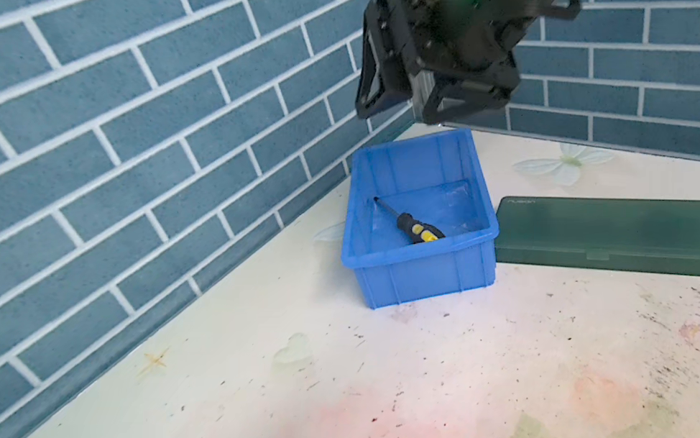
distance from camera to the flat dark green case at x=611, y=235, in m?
0.385 metres
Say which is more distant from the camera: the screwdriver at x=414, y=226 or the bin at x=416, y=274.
The screwdriver
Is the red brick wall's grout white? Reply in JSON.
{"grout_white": true, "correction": "The brick wall is blue, not red."}
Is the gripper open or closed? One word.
Open
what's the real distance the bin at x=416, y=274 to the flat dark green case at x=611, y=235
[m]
0.175 metres
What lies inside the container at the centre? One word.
Screwdriver
